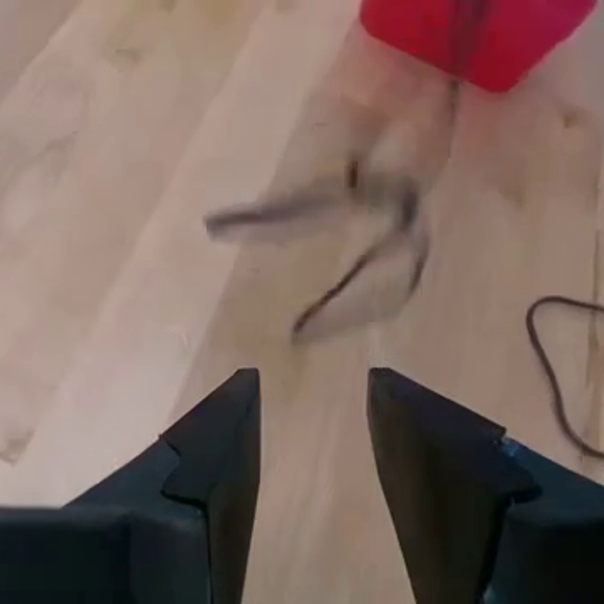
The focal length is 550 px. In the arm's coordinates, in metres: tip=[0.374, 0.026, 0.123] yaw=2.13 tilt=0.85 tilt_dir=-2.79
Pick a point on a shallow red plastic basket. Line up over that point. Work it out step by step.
Shallow red plastic basket: pixel (525, 26)
Going straight down, the gripper lands at: (221, 494)
Offset right in the picture ≈ 0.154 m
Offset up in the picture ≈ 0.247 m
Picture right, in the arm's axes = (cos(yaw), sin(yaw)) = (cos(2.13), sin(2.13)) = (-0.531, 0.848)
Picture up, in the arm's axes = (-sin(yaw), cos(yaw)) = (-0.848, -0.531)
Move = offset right · picture right + offset up · picture up = 0.154 · (-0.531, 0.848) + 0.247 · (-0.848, -0.531) = (-0.291, -0.001) m
Target = tip + move = (0.374, 0.026) + (-0.291, -0.001) = (0.083, 0.025) m
Length of the move = √((-0.291)² + (-0.001)²) = 0.291 m
Lined up before moving (within 0.02 m)? 0.291 ≥ 0.02, so no
